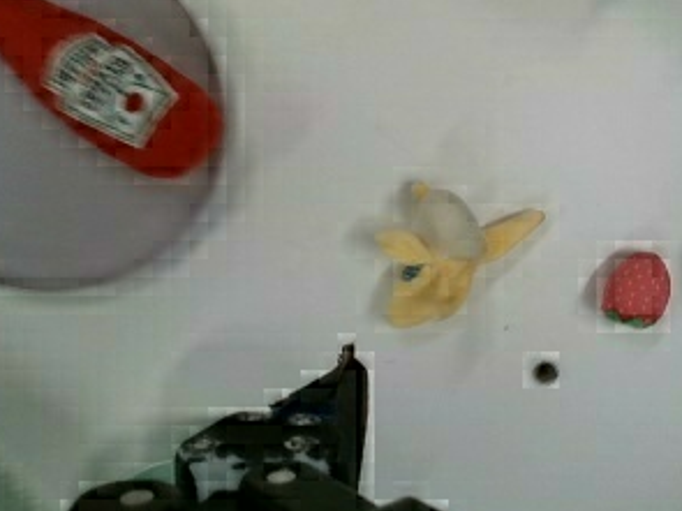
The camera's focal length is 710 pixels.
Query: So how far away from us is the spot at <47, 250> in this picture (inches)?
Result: Around 19.7 inches.
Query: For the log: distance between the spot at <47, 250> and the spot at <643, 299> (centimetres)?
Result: About 41.0 centimetres, straight-line.
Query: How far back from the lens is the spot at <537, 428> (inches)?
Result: Close to 19.5 inches.
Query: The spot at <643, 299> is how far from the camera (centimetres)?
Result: The camera is 48.4 centimetres from the spot at <643, 299>.
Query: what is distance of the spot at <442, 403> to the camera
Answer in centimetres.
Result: It's roughly 50.2 centimetres from the lens.
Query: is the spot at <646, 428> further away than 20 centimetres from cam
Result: Yes.
